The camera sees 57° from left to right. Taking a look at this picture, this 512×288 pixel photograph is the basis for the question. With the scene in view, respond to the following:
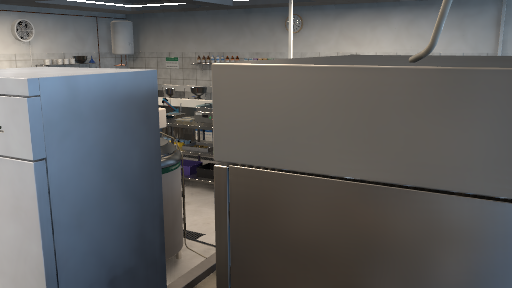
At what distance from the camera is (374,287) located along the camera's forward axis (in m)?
1.12

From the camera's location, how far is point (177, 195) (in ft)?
12.14

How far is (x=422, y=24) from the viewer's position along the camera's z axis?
663.9 centimetres

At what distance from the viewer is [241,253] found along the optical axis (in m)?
1.29

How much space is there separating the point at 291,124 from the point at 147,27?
8.39 meters

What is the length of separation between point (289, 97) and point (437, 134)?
349mm

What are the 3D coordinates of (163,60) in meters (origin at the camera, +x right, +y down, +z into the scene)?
(-1.761, -1.589, 8.911)

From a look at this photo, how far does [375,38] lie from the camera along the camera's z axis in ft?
22.91

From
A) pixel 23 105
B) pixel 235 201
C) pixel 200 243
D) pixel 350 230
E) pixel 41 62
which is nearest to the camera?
pixel 350 230

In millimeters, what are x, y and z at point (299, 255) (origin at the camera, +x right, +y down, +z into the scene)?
(112, 287, 1203)

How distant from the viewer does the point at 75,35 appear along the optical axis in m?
8.15

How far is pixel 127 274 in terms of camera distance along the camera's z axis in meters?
1.89

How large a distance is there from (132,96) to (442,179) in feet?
4.03

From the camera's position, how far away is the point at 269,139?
1.18 meters

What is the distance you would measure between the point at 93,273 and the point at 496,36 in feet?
20.34

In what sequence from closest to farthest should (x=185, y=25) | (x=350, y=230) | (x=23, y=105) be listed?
(x=350, y=230)
(x=23, y=105)
(x=185, y=25)

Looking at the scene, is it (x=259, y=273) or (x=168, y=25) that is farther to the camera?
(x=168, y=25)

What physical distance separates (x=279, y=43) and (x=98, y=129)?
6.33 metres

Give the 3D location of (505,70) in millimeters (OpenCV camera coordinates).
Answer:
(484, -143, 909)

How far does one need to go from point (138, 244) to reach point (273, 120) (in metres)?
1.04

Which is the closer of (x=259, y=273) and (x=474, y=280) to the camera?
(x=474, y=280)

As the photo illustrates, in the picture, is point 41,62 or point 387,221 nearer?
point 387,221

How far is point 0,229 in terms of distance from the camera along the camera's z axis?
161.0cm
